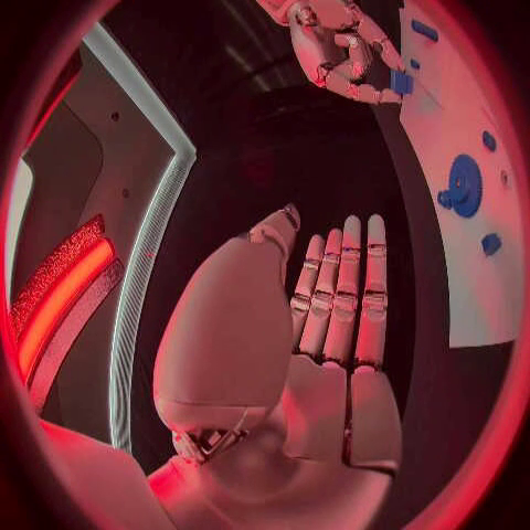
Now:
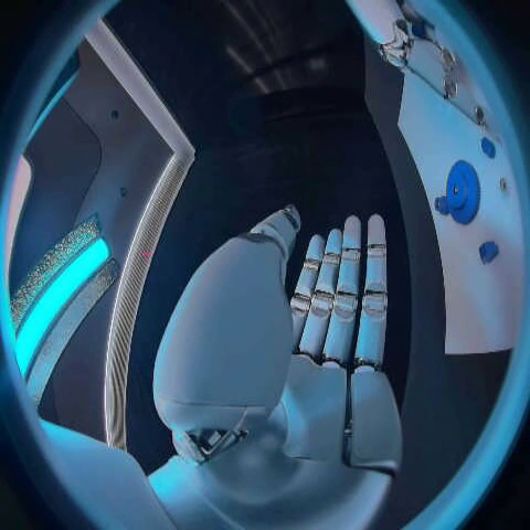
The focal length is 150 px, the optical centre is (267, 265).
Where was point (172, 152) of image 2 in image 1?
[174, 153]
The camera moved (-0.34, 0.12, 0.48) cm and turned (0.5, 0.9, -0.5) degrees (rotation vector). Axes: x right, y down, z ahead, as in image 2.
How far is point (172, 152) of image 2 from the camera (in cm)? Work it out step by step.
In image 1: (174, 153)
Lens distortion: too large to triangulate
Depth ≈ 138.4 cm
